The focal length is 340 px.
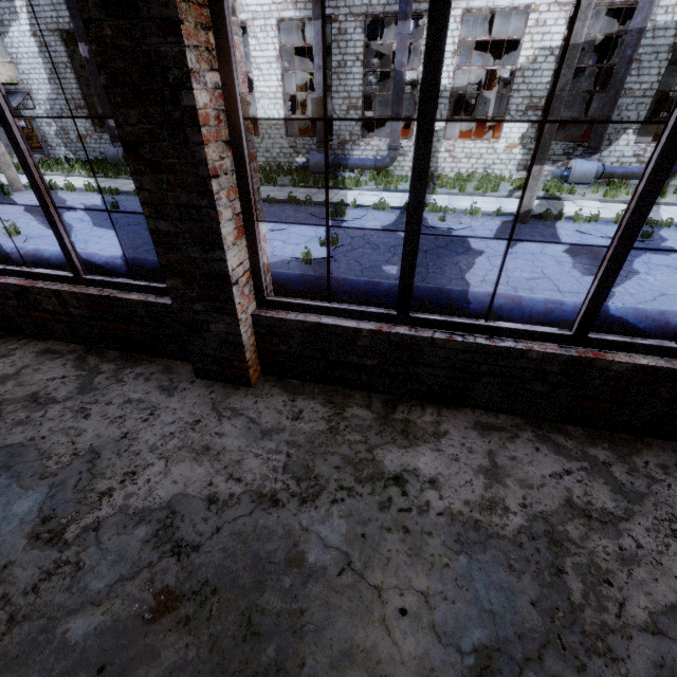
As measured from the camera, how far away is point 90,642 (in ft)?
5.55

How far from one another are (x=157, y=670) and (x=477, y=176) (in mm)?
21940

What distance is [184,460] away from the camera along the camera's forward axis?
2.55 meters

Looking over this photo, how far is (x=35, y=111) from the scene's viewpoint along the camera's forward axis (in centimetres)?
2266

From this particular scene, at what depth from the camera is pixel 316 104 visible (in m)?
17.6

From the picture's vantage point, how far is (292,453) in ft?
8.55

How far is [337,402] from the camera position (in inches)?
120

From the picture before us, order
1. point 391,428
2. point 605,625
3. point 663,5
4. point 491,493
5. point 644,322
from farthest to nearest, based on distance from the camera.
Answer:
1. point 663,5
2. point 644,322
3. point 391,428
4. point 491,493
5. point 605,625

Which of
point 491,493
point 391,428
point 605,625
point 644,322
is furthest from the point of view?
point 644,322

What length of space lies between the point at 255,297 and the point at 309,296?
2.03 m

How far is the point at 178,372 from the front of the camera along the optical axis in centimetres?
339

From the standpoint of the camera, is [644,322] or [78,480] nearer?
[78,480]

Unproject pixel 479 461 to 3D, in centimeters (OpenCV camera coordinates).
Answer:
(106, 93, 254)

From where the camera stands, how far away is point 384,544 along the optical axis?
207 centimetres

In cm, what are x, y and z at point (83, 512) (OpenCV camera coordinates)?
(-168, 115, 223)

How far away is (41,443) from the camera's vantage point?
8.80 ft

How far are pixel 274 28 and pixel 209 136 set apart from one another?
21.2 meters

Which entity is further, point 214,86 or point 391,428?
point 391,428

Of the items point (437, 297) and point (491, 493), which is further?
point (437, 297)

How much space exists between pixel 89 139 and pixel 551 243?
93.5 ft

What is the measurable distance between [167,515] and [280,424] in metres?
0.99

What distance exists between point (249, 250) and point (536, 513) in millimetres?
2809

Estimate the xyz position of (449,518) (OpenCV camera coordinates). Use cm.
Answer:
(72, 117, 220)
